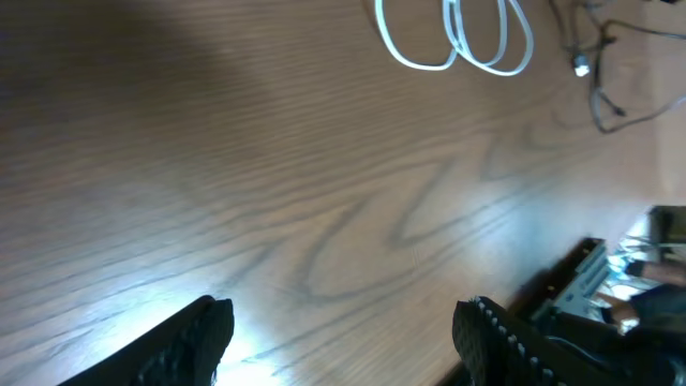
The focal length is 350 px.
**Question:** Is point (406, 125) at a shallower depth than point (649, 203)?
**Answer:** Yes

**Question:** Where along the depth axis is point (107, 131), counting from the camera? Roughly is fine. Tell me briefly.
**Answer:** From the viewpoint of this photo, point (107, 131) is 7 inches away.

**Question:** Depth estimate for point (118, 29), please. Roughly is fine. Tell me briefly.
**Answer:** Relative to the camera, point (118, 29) sits at a depth of 7 inches.

